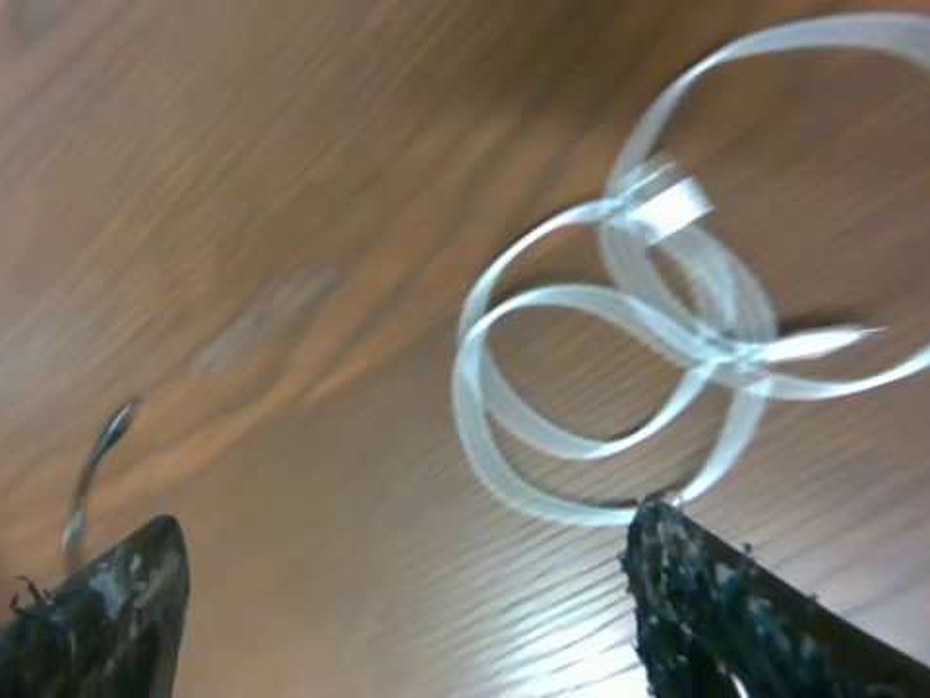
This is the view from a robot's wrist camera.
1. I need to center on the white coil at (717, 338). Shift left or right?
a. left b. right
b
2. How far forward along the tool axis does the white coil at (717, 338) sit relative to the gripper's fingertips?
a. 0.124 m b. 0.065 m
a
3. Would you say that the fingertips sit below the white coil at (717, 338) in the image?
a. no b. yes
b
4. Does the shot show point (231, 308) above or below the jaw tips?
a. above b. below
a
